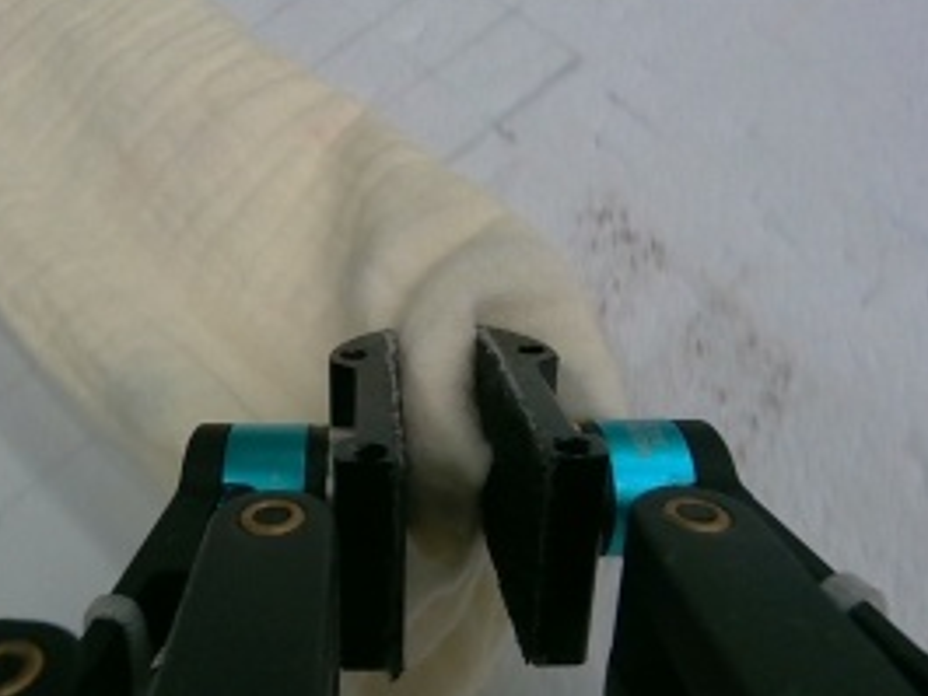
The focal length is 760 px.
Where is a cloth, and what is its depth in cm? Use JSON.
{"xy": [194, 222], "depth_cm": 13.5}
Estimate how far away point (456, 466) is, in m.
0.097
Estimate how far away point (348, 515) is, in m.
0.074
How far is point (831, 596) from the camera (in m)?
0.061
